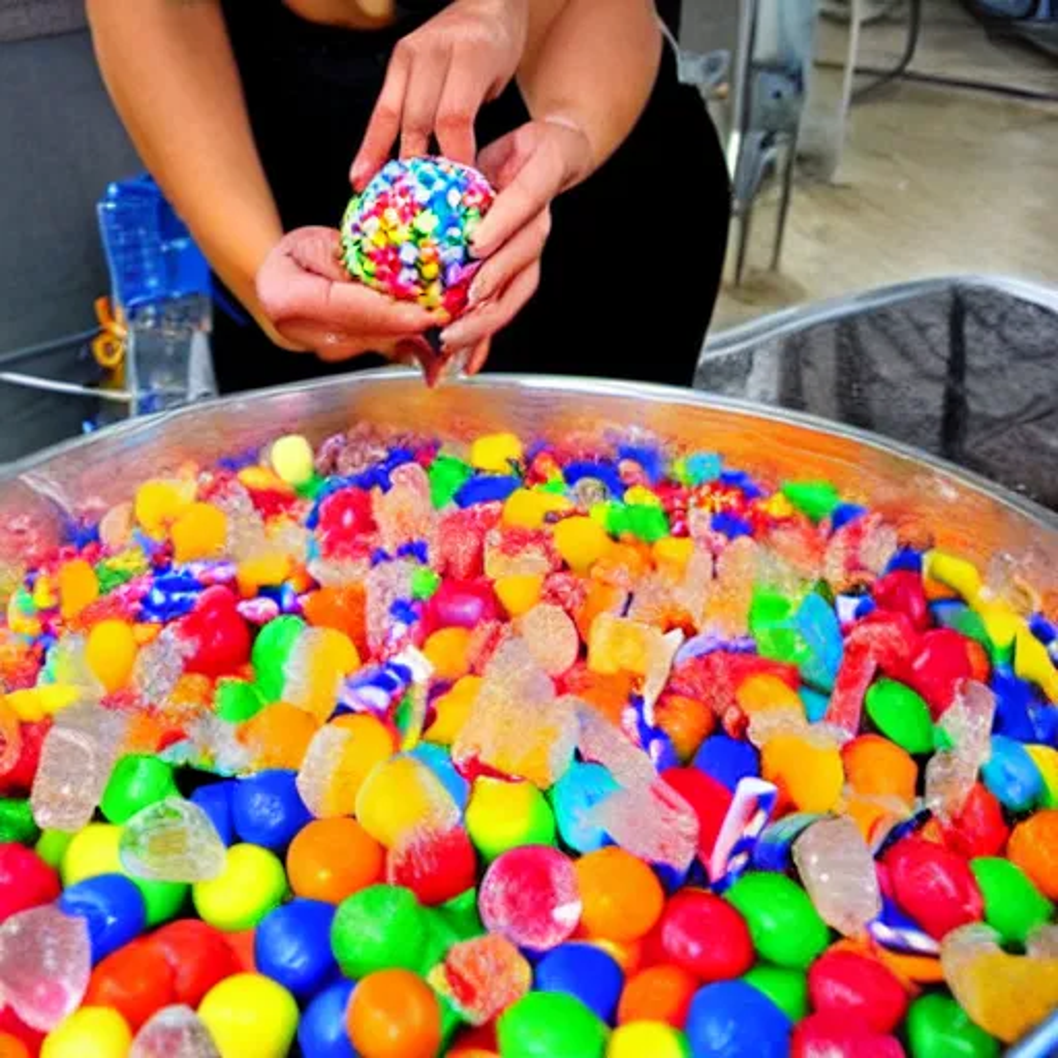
> How wide is the green candy piece at x=780, y=918, for grasping purposes? In millimetres, please. No need to be exact. Use a full sentence.
The physical width of the green candy piece at x=780, y=918 comes out to 19 millimeters.
> Ignore everything else; how wide is the blue gumball at x=296, y=945? In millimetres, please. No need to be exact. Use a full sentence.
The blue gumball at x=296, y=945 has a width of 25 millimeters.
> Depth reading at the green candy piece at x=780, y=918? In millimetres, please. No need to be exact. Use a full sentence.
In camera coordinates, the green candy piece at x=780, y=918 has a depth of 506 millimeters.
> How far back from the lens is the yellow candy at x=112, y=654? In millimetres, please. No need to be exact. Use a full sentence.
The depth of the yellow candy at x=112, y=654 is 586 millimeters.
